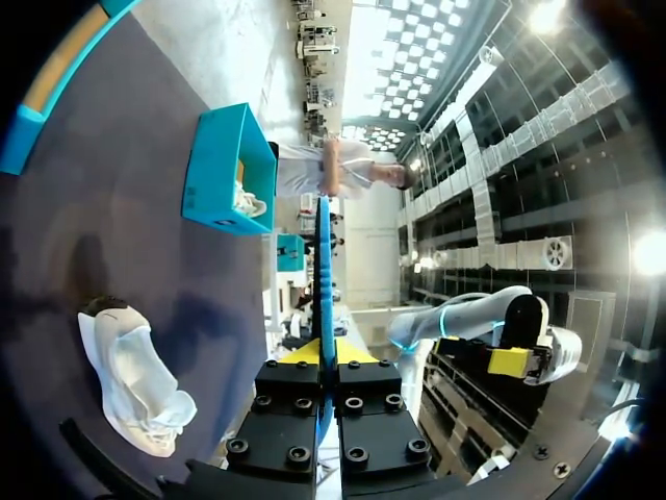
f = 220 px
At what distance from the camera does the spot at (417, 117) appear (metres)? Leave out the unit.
6.265
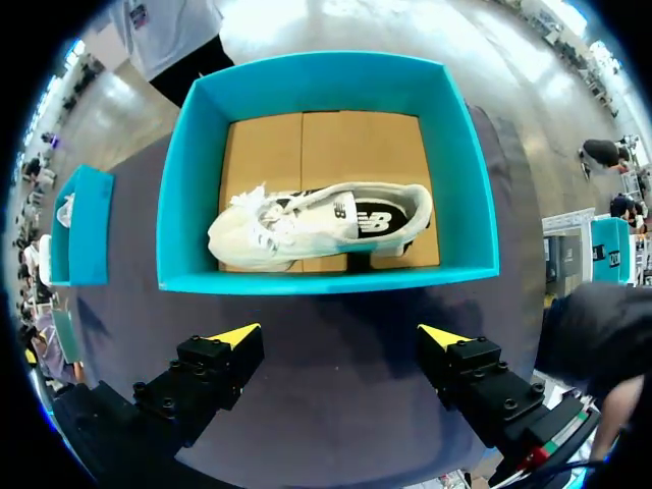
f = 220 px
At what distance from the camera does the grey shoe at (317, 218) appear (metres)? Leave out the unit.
0.218
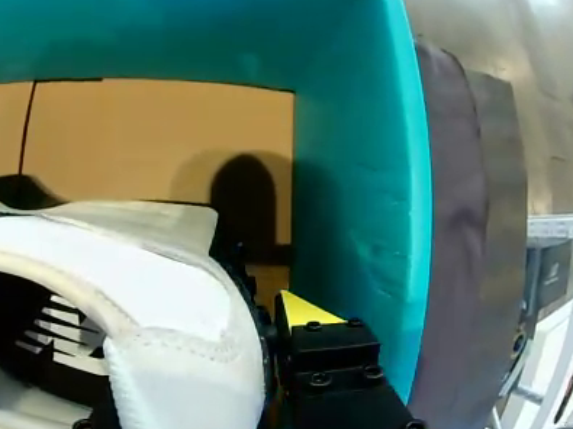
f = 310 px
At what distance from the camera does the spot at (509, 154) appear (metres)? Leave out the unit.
0.287
